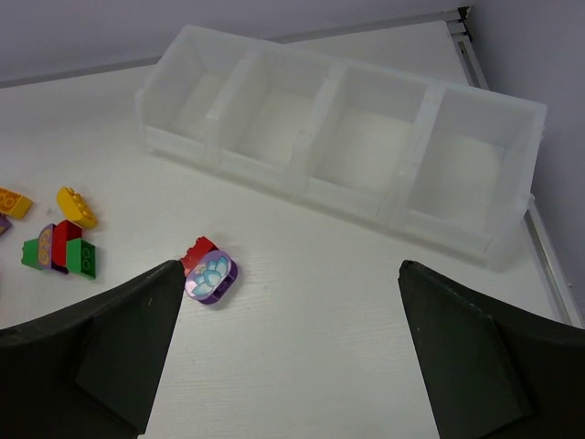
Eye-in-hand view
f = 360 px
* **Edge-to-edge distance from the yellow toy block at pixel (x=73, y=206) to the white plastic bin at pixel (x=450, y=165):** 111 mm
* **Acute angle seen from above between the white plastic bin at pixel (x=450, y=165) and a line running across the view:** 23 deg
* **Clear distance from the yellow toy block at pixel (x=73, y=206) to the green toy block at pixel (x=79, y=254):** 26 mm
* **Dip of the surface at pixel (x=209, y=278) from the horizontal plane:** 2 deg
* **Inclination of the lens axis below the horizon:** 66 deg
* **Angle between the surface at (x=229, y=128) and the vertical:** 0 deg
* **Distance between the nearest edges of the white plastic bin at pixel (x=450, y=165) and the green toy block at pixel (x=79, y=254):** 147 mm
